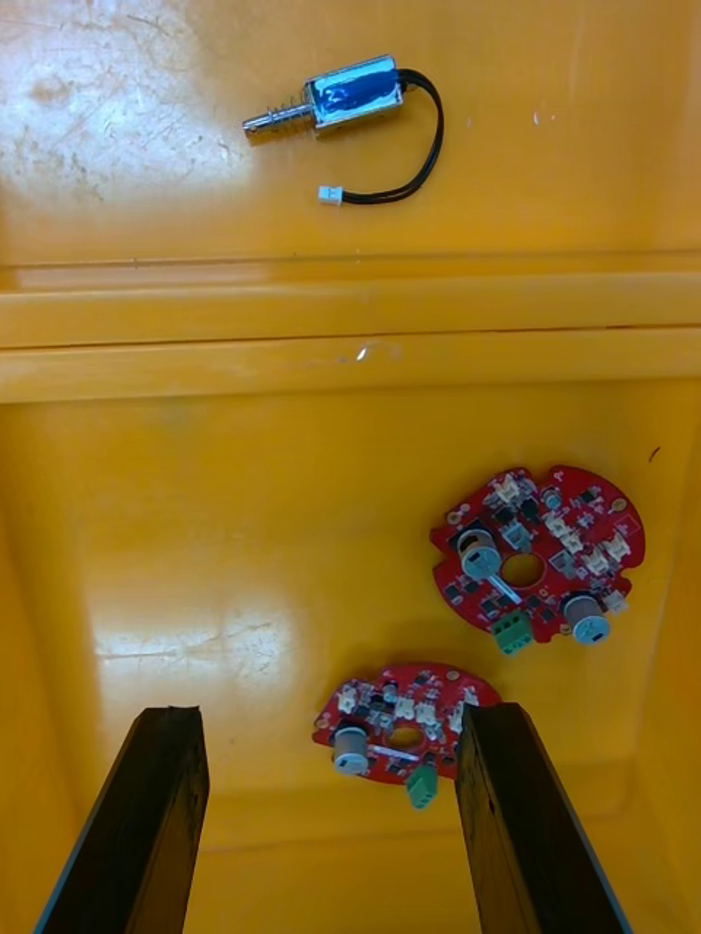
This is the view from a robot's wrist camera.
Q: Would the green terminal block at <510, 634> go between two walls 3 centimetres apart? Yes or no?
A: yes
